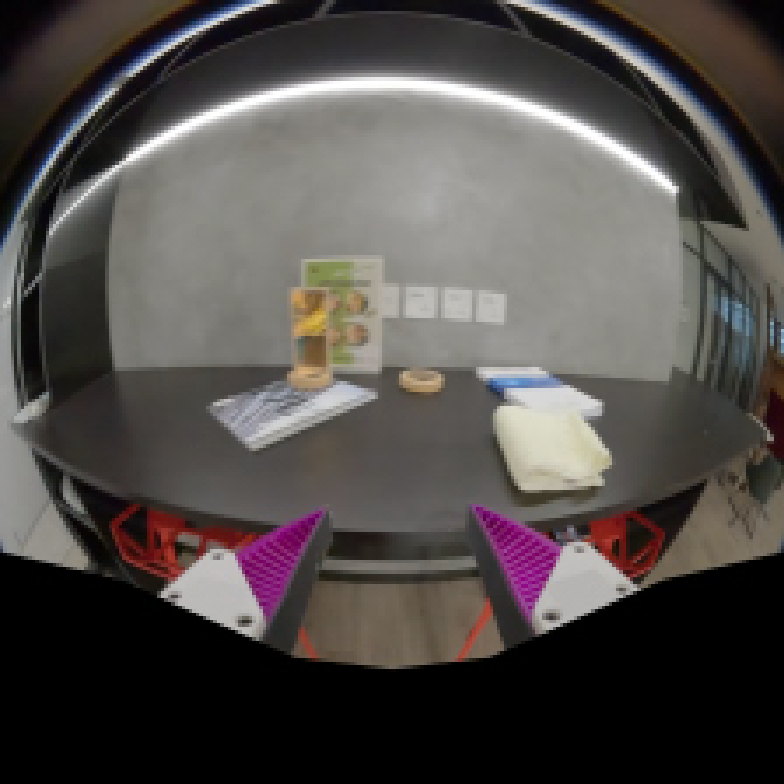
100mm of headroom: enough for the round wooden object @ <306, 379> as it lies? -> Yes.
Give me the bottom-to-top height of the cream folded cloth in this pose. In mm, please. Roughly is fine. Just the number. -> 53
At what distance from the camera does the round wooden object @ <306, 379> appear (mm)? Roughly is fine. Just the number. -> 666
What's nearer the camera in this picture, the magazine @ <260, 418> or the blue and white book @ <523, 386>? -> magazine
